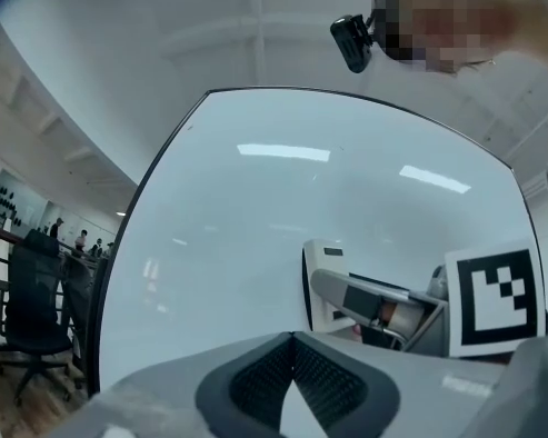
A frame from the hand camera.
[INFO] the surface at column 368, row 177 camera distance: 11.9 inches
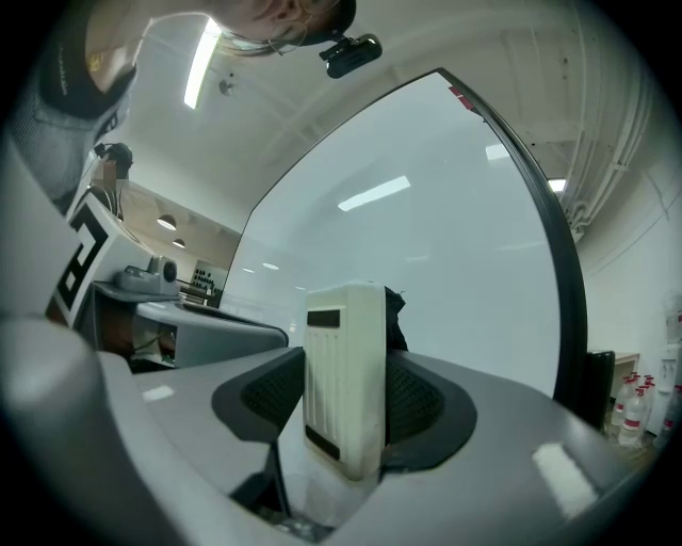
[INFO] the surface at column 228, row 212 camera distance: 99.2 inches
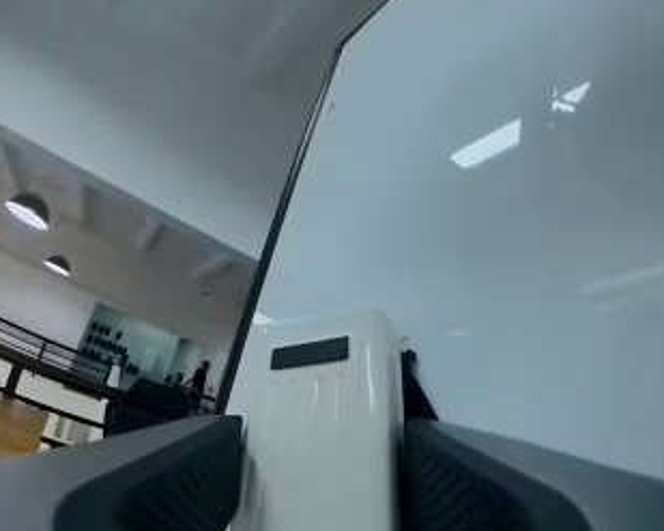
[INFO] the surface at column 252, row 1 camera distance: 77.9 inches
